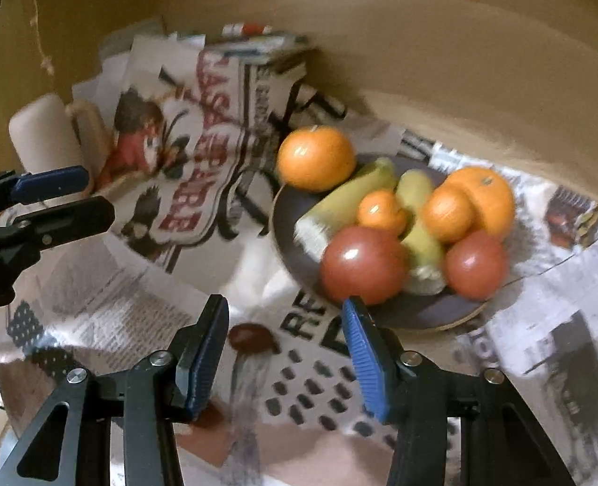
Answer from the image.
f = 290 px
The estimated distance from pixel (x=60, y=119) to the dark plate at (x=291, y=251) is 12.0 in.
From the lens, the dark plate at (x=291, y=251) is about 7.8 in away.
Of pixel (x=309, y=245) and pixel (x=144, y=31), the one nearer the lens is pixel (x=309, y=245).
